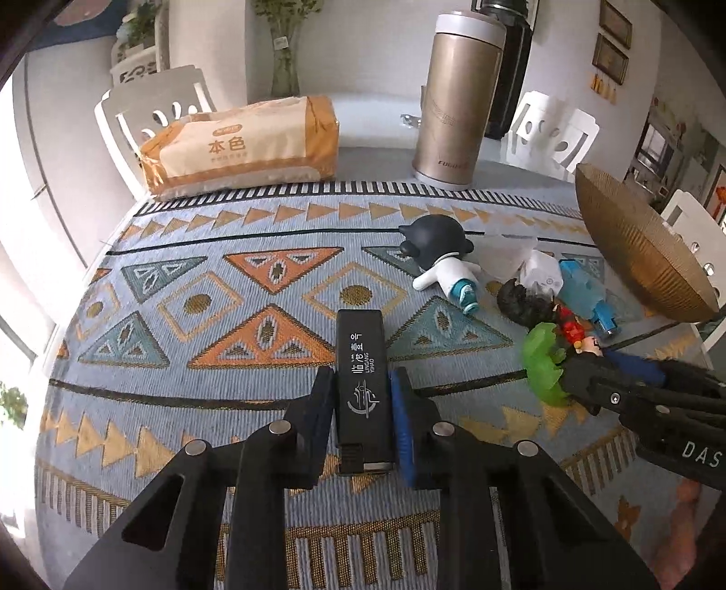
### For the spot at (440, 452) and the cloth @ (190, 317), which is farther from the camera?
the cloth @ (190, 317)

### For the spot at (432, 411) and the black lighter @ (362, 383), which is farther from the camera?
the black lighter @ (362, 383)

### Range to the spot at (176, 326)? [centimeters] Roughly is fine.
~14 centimeters

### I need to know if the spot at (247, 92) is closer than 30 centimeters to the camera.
nope

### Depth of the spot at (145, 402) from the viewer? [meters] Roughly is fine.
~0.11 meters

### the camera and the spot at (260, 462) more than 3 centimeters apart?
yep

